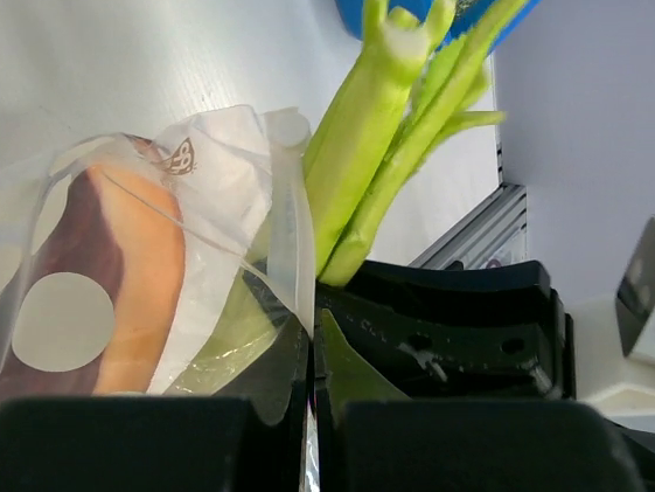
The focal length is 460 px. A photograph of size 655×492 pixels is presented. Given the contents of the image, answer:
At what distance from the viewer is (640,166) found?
63.8 centimetres

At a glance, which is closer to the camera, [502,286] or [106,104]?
[502,286]

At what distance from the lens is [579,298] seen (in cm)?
81.7

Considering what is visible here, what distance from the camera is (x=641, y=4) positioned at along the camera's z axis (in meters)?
0.54

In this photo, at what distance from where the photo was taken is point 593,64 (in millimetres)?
609

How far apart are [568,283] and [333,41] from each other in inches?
24.90

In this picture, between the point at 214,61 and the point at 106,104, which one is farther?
the point at 214,61

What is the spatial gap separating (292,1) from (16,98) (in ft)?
0.75

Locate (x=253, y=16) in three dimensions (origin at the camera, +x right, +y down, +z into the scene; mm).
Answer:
(-59, -184, 367)

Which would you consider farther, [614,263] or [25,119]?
[614,263]

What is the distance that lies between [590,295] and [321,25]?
2.194 feet

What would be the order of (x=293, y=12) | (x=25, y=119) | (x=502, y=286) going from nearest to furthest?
(x=502, y=286)
(x=25, y=119)
(x=293, y=12)

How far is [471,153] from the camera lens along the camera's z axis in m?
0.64

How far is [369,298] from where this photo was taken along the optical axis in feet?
0.67

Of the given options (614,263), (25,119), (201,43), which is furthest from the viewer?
(614,263)

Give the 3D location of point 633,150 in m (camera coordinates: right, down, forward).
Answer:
(0.424, -0.133, 0.633)

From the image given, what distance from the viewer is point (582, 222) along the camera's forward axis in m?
0.74

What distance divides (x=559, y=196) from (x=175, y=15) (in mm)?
648

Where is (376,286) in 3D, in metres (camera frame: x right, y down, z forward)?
(0.022, 0.018, 0.203)

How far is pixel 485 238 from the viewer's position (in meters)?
0.72

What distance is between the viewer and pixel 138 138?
0.32 m

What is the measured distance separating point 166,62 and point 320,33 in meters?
0.15

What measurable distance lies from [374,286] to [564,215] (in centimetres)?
66.8
